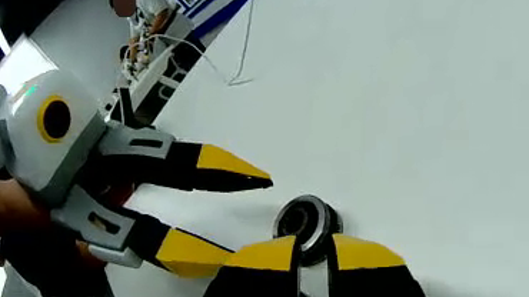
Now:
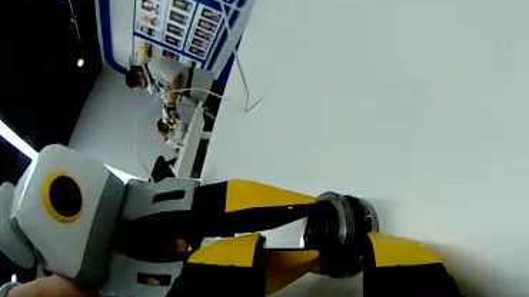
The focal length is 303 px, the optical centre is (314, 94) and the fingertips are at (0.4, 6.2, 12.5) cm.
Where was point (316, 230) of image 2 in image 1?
[294, 220]
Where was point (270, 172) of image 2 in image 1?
[234, 141]
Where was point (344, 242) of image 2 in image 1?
[317, 239]
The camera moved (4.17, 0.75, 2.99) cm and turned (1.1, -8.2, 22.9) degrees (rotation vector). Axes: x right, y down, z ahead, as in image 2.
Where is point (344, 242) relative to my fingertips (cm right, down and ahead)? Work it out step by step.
In image 1: (317, 239)
Lens distortion: noticeable, but triangulation still works here
Without the rotation = (317, 239) rotated by (-1.1, 8.2, -22.9) degrees = (420, 228)
Shift in x = 420 - 344 = 76 px
Pixels from centre = 420 - 314 = 106 px
Depth = (focal length · move right - pixels from centre · move ahead) / shift = (303 · 4.17 - 106 · 2.99) / 76 = (1263.51 - 316.94) / 76 = 946.57 / 76 = 12.5 cm
Right of the camera ≈ 1.3 cm
Down from the camera ≈ 6.8 cm
From the fingertips = (right, down, depth) - fingertips = (1.3, 6.8, 12.5) - (0.4, 6.2, 12.5) = (0.9, 0.6, 0.0) cm
Between the fingers? yes
